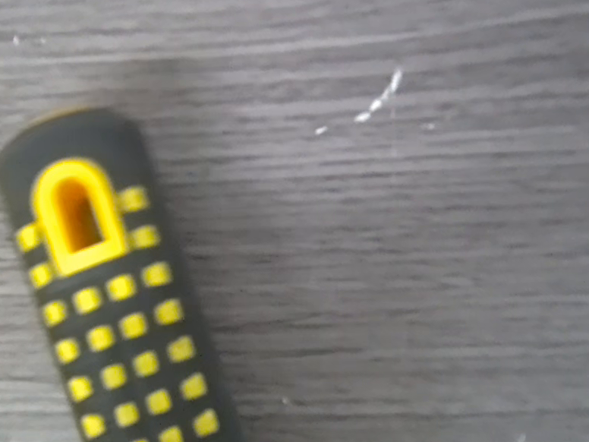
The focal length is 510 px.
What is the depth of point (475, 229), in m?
0.09
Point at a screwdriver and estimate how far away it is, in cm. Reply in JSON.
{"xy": [152, 405], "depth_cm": 7.6}
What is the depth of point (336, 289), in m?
0.10
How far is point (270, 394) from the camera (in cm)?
9.6
